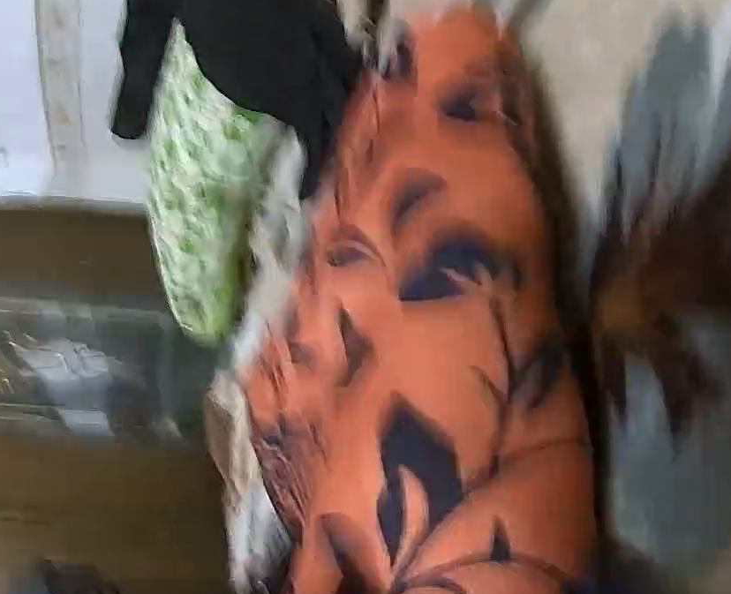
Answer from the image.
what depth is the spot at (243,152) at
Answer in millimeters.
~569 millimeters
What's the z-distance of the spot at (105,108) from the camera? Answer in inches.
~42.7 inches
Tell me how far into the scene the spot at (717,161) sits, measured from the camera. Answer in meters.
~0.106 meters
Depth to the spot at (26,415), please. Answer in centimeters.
~102.2 centimeters
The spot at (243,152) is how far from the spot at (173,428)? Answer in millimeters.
~793 millimeters
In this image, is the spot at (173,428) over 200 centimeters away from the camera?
no
